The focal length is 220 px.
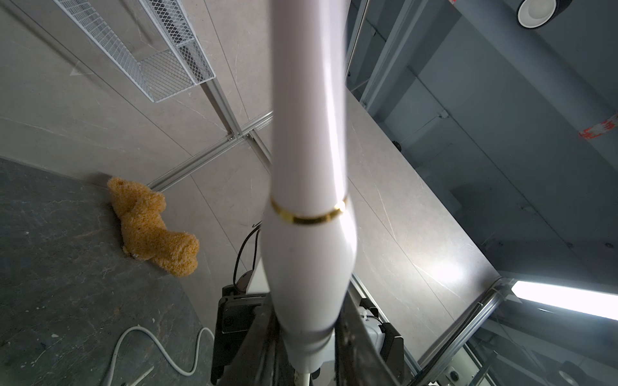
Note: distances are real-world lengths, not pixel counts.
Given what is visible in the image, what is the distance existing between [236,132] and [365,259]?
2.172 feet

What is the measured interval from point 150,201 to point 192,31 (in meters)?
0.387

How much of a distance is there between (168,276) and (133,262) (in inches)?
4.93

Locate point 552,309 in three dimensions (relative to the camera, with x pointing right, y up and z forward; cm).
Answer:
(68.1, -32.7, 60.3)

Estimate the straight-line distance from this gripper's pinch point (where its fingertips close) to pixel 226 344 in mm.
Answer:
137

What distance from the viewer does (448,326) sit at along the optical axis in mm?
754

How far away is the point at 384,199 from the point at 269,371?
2.758ft

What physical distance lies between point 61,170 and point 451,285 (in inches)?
47.74

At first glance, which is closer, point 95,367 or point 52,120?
point 95,367

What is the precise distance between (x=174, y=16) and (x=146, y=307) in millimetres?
591

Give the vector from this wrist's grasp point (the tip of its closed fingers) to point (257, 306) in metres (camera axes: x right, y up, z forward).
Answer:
(-0.044, -0.047, 0.089)

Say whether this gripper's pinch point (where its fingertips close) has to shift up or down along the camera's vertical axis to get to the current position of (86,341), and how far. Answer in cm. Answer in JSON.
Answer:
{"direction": "down", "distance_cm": 19.2}

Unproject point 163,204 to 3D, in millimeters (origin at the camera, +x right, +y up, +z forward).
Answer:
(-422, -54, 631)

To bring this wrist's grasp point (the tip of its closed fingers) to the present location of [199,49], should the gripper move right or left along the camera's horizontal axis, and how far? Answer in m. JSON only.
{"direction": "left", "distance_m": 0.221}

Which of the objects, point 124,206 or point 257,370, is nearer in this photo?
point 257,370

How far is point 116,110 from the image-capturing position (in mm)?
505

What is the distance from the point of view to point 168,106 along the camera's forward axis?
586 mm

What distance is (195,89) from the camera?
0.598 meters

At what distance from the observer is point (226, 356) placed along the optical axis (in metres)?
0.182

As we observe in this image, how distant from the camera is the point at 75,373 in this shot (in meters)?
0.319

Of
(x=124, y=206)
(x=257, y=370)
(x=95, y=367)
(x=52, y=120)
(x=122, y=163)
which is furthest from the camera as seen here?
(x=122, y=163)

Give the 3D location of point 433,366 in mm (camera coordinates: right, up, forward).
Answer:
(399, -544, 686)

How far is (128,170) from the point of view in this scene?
0.675 m

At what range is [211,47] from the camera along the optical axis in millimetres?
525

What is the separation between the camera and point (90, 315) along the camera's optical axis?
38.5 centimetres

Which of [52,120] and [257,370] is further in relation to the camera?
[52,120]

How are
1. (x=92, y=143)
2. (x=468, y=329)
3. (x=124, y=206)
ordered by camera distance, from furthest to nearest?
1. (x=468, y=329)
2. (x=124, y=206)
3. (x=92, y=143)
